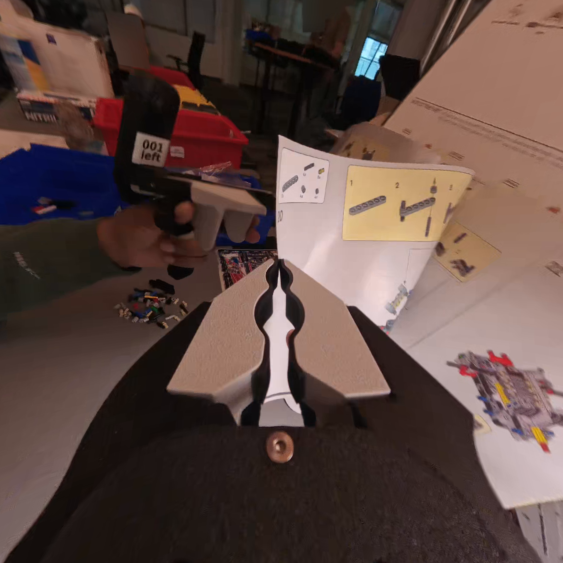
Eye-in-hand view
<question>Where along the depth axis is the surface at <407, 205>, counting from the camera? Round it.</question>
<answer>20 centimeters</answer>
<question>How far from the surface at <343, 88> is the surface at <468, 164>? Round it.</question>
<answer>539 centimeters</answer>
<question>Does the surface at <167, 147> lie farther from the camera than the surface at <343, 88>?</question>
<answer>no</answer>
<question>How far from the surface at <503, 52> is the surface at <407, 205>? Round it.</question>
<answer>20 centimeters</answer>
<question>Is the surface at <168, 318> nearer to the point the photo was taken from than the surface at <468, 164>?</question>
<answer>no</answer>
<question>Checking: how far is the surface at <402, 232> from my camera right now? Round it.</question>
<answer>21 centimeters</answer>
